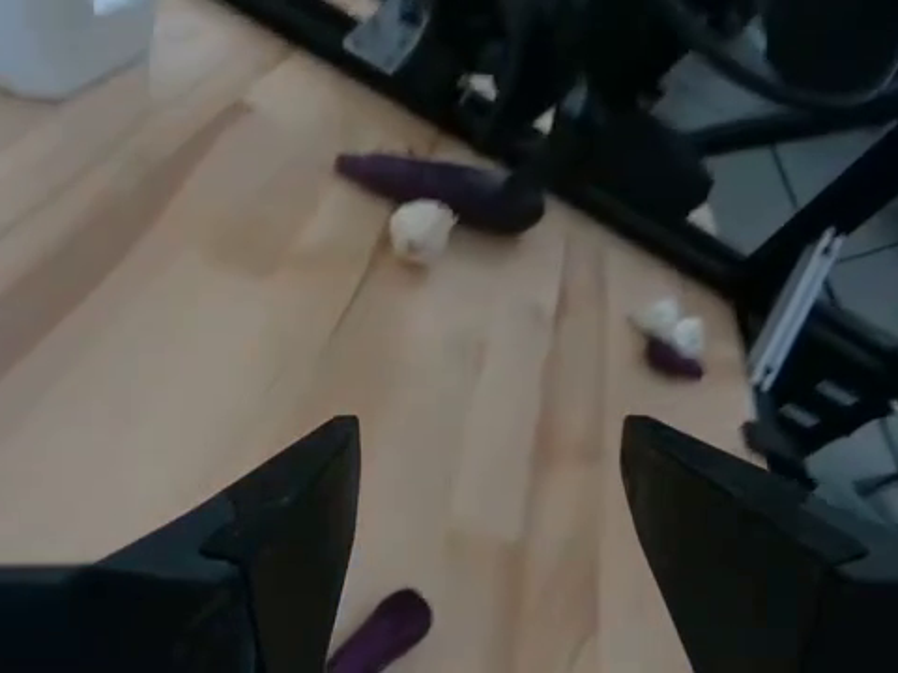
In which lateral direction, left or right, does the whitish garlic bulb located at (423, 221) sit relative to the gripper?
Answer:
Left.
